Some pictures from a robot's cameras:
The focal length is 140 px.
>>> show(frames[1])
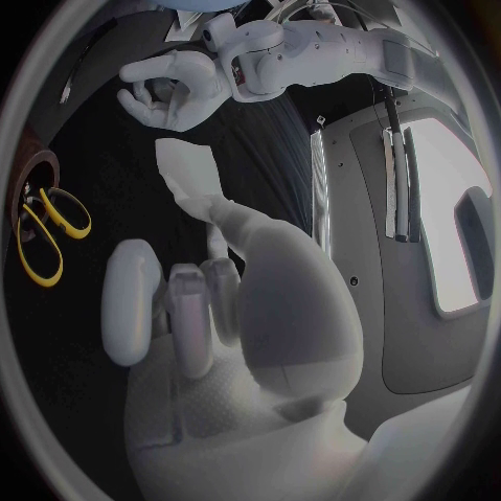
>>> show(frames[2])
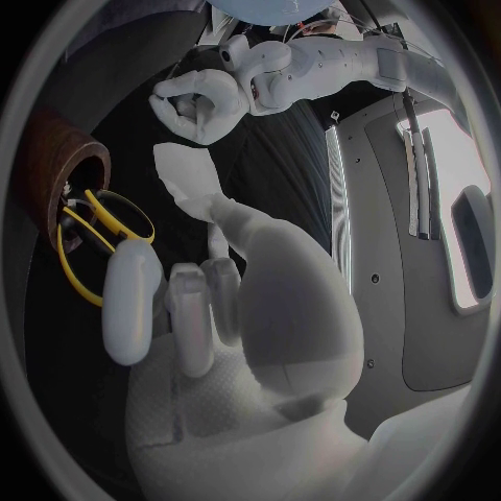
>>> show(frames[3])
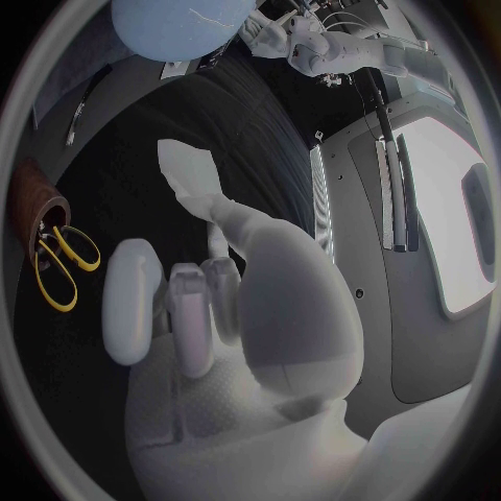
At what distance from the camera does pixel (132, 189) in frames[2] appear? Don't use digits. thirty-six centimetres
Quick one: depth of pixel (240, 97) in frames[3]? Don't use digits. one hundred ten centimetres
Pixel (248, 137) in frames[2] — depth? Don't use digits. seventy-eight centimetres
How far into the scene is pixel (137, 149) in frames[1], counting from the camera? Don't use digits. thirty-eight centimetres
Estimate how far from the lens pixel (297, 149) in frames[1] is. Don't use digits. one hundred sixty-seven centimetres
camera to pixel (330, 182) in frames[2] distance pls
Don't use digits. one hundred seventy-eight centimetres
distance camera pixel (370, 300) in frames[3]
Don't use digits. ninety-three centimetres
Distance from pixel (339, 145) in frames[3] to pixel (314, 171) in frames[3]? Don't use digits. sixty-three centimetres
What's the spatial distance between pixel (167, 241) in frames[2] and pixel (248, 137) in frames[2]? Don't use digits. seventy-one centimetres
